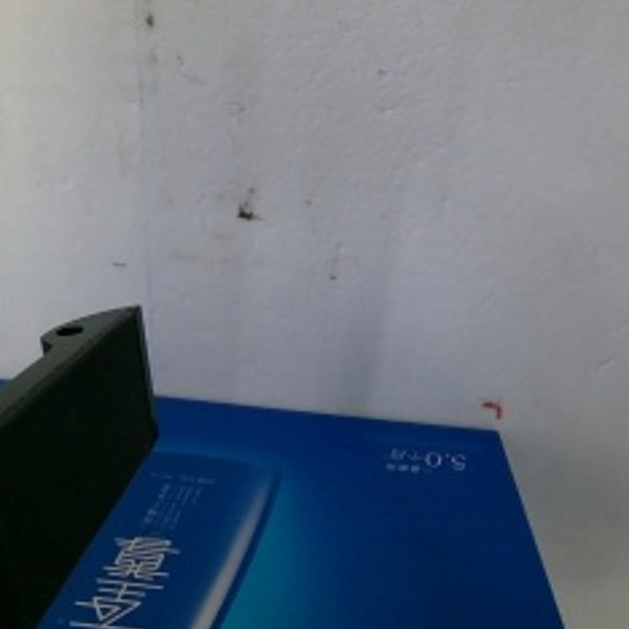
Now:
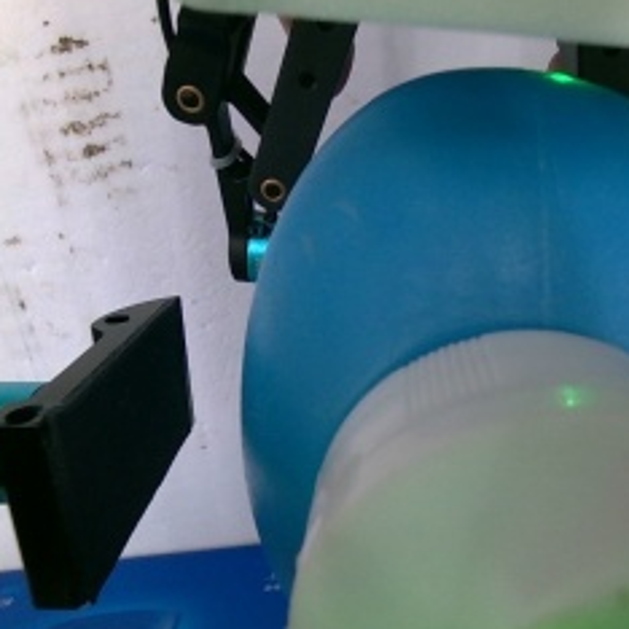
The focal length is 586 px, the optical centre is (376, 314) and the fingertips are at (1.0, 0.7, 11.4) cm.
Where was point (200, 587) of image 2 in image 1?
[304, 447]
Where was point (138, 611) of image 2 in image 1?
[226, 459]
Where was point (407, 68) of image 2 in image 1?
out of view
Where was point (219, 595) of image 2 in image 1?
[329, 460]
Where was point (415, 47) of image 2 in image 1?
out of view
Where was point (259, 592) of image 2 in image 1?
[380, 469]
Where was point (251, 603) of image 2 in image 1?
[370, 479]
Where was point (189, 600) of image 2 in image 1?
[289, 458]
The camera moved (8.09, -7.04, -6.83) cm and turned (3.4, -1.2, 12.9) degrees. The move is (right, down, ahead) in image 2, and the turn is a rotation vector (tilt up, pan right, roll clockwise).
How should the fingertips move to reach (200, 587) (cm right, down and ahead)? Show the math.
Match in image 1: (304, 447)
Lens distortion: small
With the camera's turn undone = (304, 447) rotated by (-3.4, 1.2, -12.9) degrees = (351, 495)
Disparity in x = 351 − 200 = 151 px
Pixels from centre = 351 − 376 = -25 px
Depth = (focal length × move right − pixels from centre × move ahead) / disparity = (586 × 8.09 − (-25) × (-6.83)) / 151 = (4740.74 − 170.75) / 151 = 4569.99 / 151 = 30.3 cm
Right of the camera = (x − centre x) × depth / focal length = (200 − 376) × 30.3 / 586 = -9.1 cm
Down from the camera = (y − centre y) × depth / focal length = (587 − 314) × 30.3 / 586 = 14.1 cm
Offset = (right, down, depth) − fingertips = (-9.1, 14.1, 30.3) − (1.0, 0.7, 11.4) = (-10.1, 13.4, 18.9) cm
Would closing now pinch that exact spot? no
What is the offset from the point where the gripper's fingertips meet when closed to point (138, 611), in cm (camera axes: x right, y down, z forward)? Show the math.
Match in image 1: (226, 459)
Lens distortion: small
With the camera's turn undone = (226, 459) rotated by (-3.4, 1.2, -12.9) degrees = (277, 525)
Disparity in x = 277 − 138 = 139 px
Pixels from centre = 277 − 376 = -99 px
Depth = (focal length × move right − pixels from centre × move ahead) / disparity = (586 × 8.09 − (-99) × (-6.83)) / 139 = (4740.74 − 676.17) / 139 = 4064.57 / 139 = 29.2 cm
Right of the camera ≈ -12.0 cm
Down from the camera ≈ 15.0 cm
Offset = (right, down, depth) − fingertips = (-12.0, 15.0, 29.2) − (1.0, 0.7, 11.4) = (-13.0, 14.3, 17.8) cm
Would closing now pinch that exact spot? no
